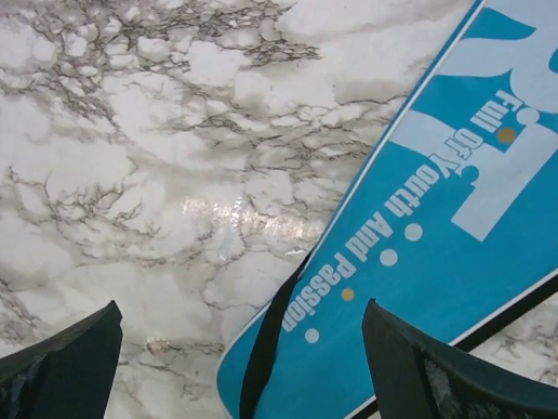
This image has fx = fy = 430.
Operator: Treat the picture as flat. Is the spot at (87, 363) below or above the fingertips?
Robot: The spot at (87, 363) appears below the fingertips in the picture.
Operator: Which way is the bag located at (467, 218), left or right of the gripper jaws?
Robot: Right, I think.
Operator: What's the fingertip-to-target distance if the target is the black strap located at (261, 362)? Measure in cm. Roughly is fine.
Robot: 17 cm in a straight line.
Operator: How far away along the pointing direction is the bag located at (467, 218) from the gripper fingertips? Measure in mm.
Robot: 125 mm from the fingertips.
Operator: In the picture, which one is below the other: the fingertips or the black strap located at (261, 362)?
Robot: The black strap located at (261, 362) appears below the fingertips in the picture.
